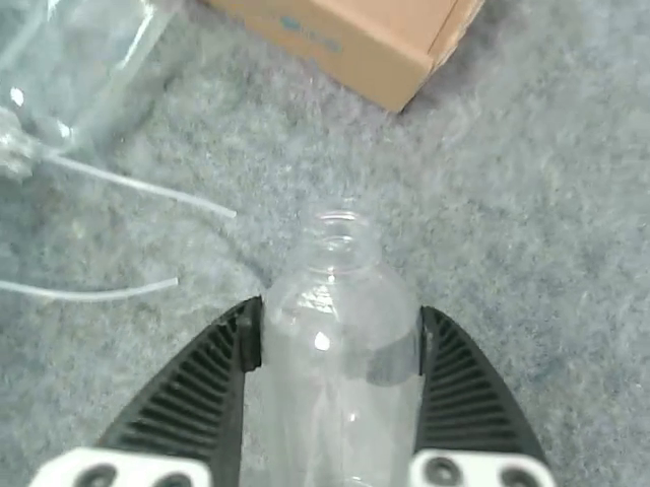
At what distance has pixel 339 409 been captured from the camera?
0.140 m

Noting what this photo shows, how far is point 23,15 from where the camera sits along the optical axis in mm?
224

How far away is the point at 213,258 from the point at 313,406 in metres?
0.104

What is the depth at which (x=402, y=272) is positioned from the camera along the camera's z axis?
0.753ft

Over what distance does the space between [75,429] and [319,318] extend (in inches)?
5.80

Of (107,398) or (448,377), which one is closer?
(448,377)

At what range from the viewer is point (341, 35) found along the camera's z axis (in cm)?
19.0

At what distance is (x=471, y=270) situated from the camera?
0.233m

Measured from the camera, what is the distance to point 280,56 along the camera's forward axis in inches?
9.11

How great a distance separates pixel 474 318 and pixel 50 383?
0.667ft

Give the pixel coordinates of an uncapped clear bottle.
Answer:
(340, 255)

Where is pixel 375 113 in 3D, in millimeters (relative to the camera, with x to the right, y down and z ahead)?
(21, -67, 234)

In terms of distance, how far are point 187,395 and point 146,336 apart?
0.134 m

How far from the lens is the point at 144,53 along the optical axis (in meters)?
0.222

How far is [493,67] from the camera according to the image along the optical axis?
0.243 metres

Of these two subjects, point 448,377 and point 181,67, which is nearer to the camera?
point 448,377

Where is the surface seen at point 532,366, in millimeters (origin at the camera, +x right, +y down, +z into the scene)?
(100, 62, 232)
